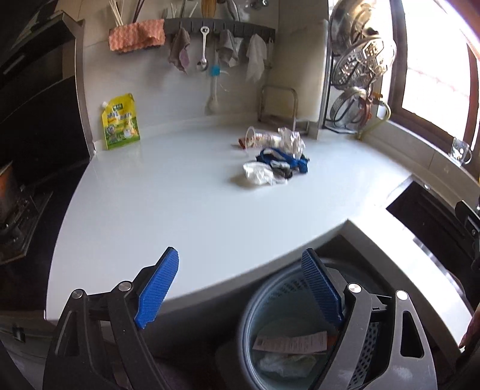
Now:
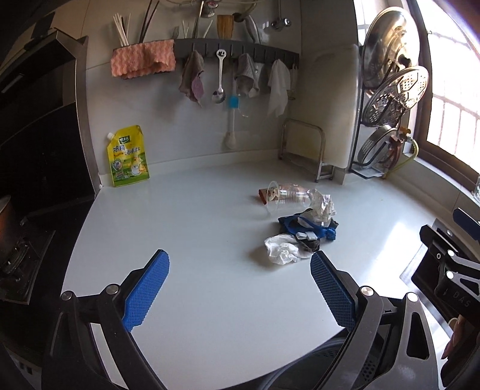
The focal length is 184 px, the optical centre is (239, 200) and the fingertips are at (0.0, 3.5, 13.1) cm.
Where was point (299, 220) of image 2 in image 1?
[273, 152]
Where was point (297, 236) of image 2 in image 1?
[272, 164]
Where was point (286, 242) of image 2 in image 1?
[261, 167]
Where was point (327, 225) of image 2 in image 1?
[298, 157]
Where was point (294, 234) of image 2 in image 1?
[269, 163]
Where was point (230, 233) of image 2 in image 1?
[214, 170]
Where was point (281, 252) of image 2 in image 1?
[257, 173]
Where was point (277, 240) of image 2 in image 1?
[254, 166]
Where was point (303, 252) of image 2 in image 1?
[277, 176]
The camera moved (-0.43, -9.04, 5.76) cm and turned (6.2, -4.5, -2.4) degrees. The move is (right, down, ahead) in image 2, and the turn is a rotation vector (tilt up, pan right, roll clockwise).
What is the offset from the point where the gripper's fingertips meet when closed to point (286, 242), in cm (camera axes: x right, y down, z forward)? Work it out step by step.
In image 1: (261, 167)
Lens distortion: small
Corrected for the turn = (261, 167) rotated by (-6.2, 4.5, 2.4) degrees = (276, 188)
Shift in y = 188 - 242 = -54 px
Pixels from centre = 188 - 200 = -12 px
Depth = (focal length * move down - pixels from centre * move ahead) / shift = (184 * (-9.04) - (-12) * 5.76) / (-54) = (-1663.36 - (-69.12)) / (-54) = -1594.24 / (-54) = 29.5 cm
Right of the camera: about 7.7 cm
Down from the camera: about 6.9 cm
From the fingertips = (right, down, depth) - fingertips = (7.7, 6.9, 29.5) - (0.0, 3.5, 13.1) = (7.7, 3.4, 16.4) cm
Between the fingers? no
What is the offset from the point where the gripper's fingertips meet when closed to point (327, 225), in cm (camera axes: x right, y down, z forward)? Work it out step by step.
In image 1: (298, 157)
Lens distortion: too large to triangulate
Depth by eye: about 31.0 cm
Right of the camera: about 16.1 cm
Down from the camera: about 4.6 cm
From the fingertips = (right, down, depth) - fingertips = (16.1, 4.6, 31.0) - (0.0, 3.5, 13.1) = (16.1, 1.1, 17.9) cm
Between the fingers? no
